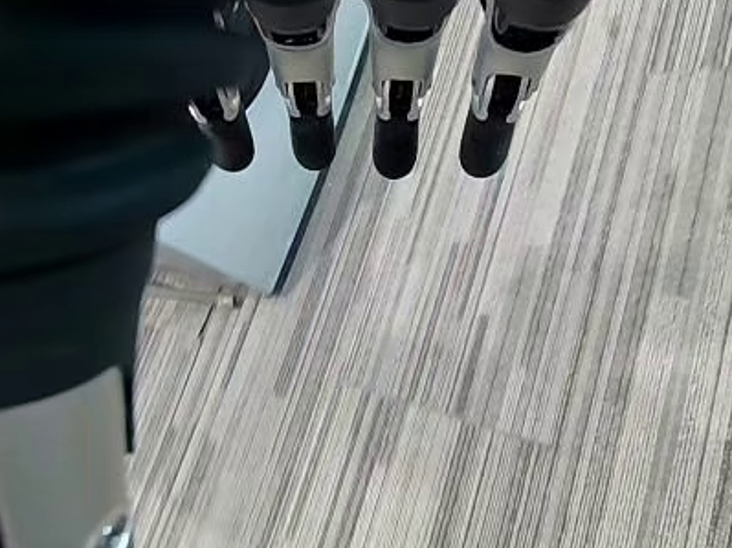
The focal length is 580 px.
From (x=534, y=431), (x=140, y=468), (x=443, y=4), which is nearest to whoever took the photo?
(x=443, y=4)

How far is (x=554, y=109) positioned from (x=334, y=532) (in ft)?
1.974

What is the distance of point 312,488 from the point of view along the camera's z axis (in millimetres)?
741

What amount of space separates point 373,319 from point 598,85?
0.410m

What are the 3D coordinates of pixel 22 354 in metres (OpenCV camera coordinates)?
(-0.039, 0.009, 0.065)

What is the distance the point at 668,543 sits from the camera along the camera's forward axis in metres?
0.519

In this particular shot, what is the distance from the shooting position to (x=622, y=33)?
2.452 feet

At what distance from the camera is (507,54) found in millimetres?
125

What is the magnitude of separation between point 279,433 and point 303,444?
46 millimetres

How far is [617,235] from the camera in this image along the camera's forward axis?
25.71 inches

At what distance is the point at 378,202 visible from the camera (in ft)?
2.822

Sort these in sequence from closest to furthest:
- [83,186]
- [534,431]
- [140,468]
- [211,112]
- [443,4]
[83,186] < [443,4] < [211,112] < [534,431] < [140,468]

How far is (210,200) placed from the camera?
777 mm

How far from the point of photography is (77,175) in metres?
0.060

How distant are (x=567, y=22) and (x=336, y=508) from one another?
0.697 meters

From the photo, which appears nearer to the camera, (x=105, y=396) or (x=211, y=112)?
(x=105, y=396)

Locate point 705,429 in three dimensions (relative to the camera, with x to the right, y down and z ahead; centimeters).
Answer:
(31.3, 14.5, 54.0)

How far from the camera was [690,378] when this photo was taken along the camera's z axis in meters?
0.562

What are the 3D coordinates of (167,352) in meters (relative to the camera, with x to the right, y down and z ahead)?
(-0.339, 0.135, 0.978)

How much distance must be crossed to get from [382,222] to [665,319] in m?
0.394

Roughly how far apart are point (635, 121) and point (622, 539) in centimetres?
45.8

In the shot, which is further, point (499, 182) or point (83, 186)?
point (499, 182)

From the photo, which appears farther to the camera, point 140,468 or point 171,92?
point 140,468
